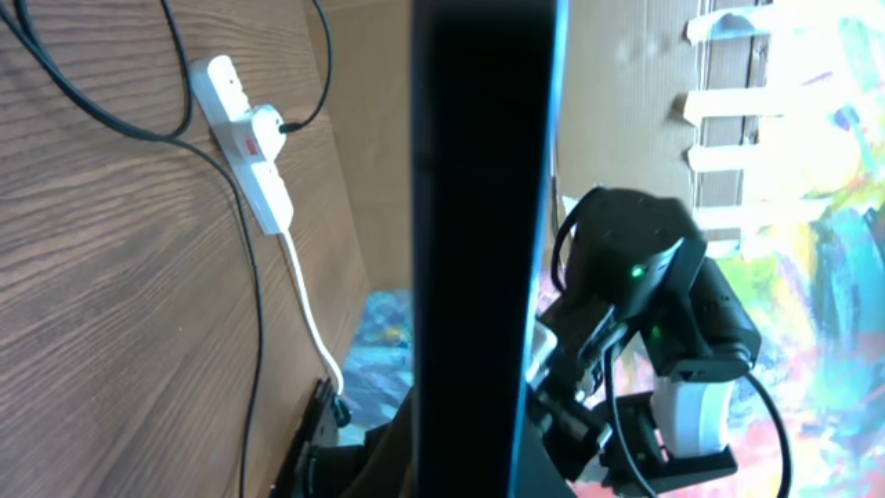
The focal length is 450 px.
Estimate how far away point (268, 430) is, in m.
0.501
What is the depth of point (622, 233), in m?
0.258
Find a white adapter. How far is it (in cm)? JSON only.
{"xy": [244, 125], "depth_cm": 45.7}
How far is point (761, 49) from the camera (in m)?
0.858
